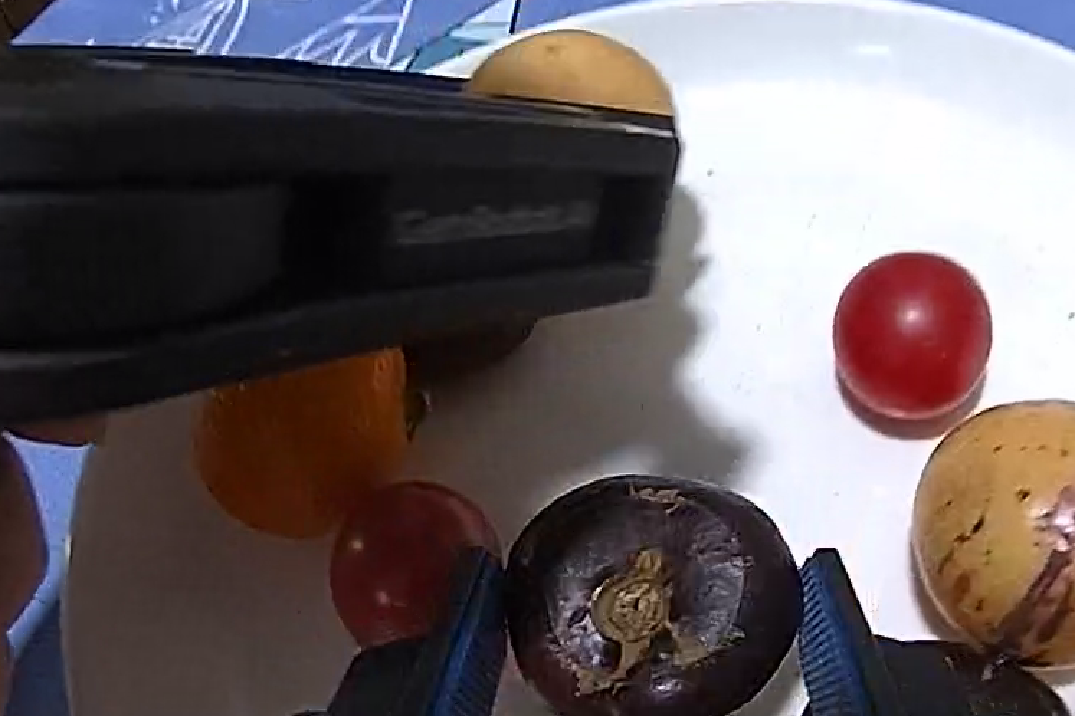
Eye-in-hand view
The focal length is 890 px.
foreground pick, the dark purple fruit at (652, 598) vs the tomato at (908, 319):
the dark purple fruit
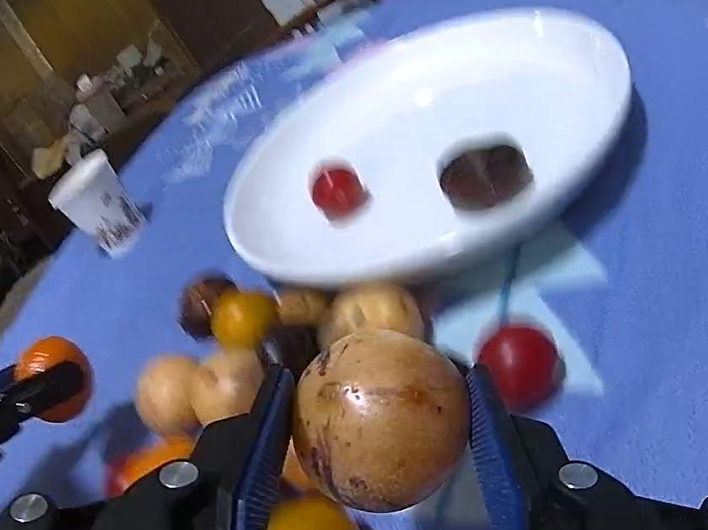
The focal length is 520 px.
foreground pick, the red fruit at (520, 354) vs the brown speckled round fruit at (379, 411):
the brown speckled round fruit
